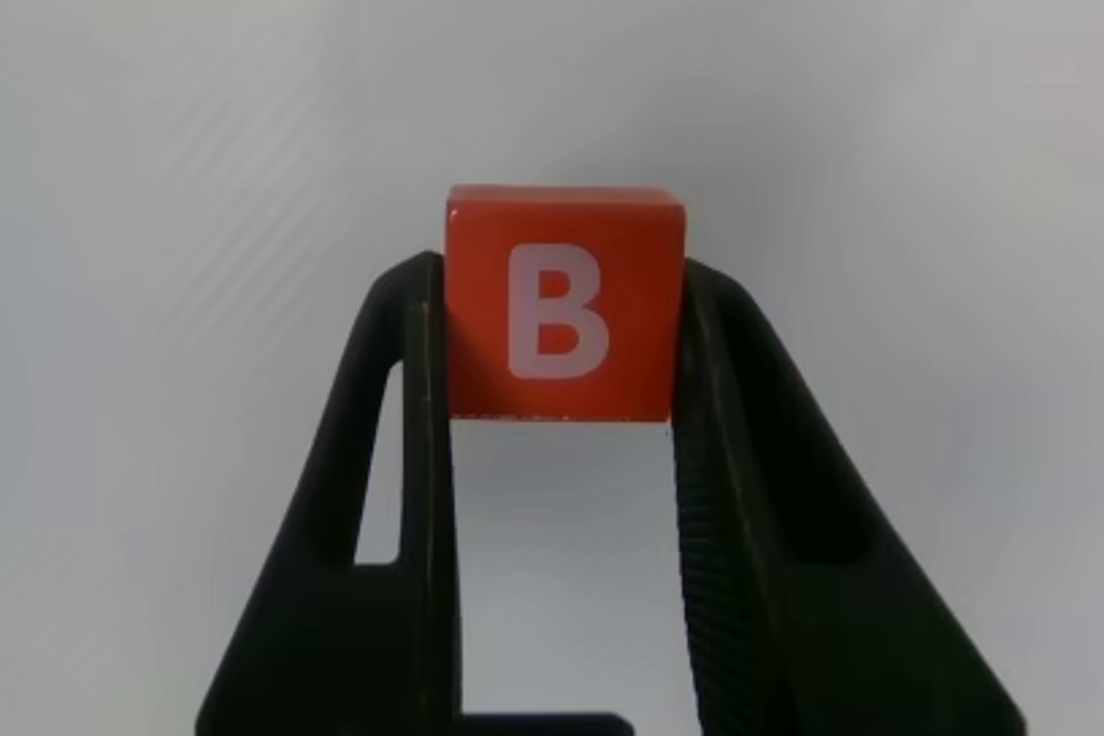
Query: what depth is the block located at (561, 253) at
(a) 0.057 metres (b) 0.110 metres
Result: b
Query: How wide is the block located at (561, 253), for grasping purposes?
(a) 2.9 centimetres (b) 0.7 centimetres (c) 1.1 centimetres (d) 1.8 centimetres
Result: a
